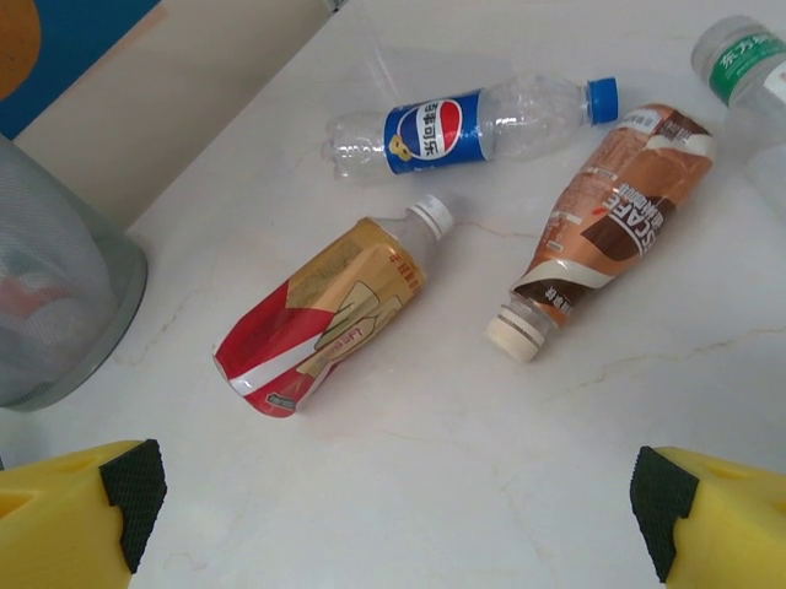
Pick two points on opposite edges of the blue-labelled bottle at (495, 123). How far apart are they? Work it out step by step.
Actual size ≈ 22.5 cm
Edges: (330, 161), (617, 96)
Size in the image = √((617 − 330)² + (161 − 96)²) = 294 px
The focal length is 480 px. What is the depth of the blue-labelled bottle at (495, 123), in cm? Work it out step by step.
Depth = focal length × actual size / size in the image = 480 × 22.5 / 294 = 36.7 cm
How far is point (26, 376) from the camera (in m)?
0.44
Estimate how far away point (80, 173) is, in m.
0.60
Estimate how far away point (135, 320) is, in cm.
48.2
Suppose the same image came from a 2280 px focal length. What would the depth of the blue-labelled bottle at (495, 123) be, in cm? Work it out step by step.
Depth = focal length × actual size / size in the image = 2280 × 22.5 / 294 = 174.5 cm
